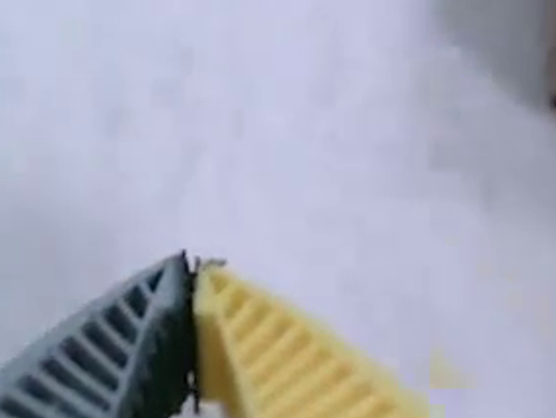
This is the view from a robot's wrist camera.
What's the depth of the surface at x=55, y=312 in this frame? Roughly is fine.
I'd estimate 7in.
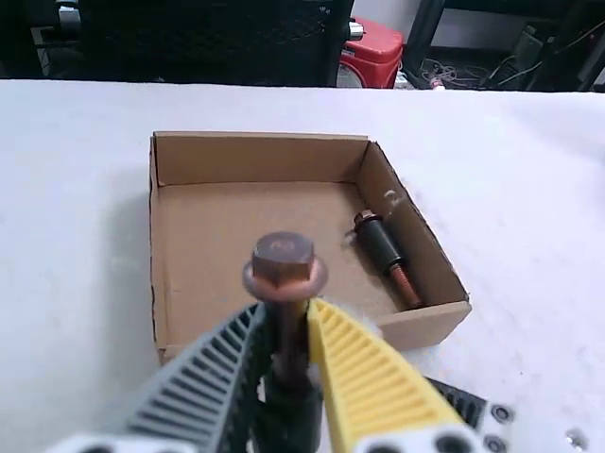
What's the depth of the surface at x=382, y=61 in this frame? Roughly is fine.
I'd estimate 46in.
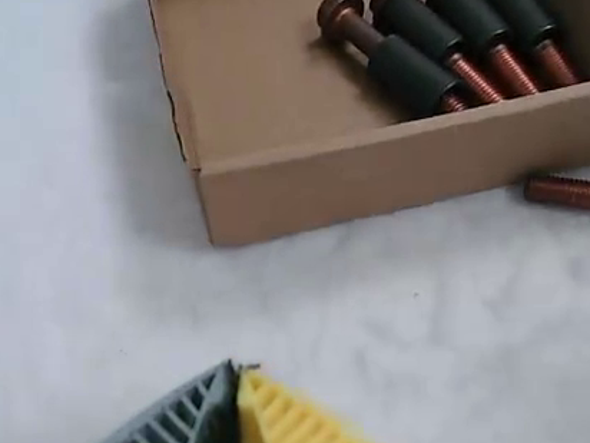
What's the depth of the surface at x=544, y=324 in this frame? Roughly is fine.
I'd estimate 8in.
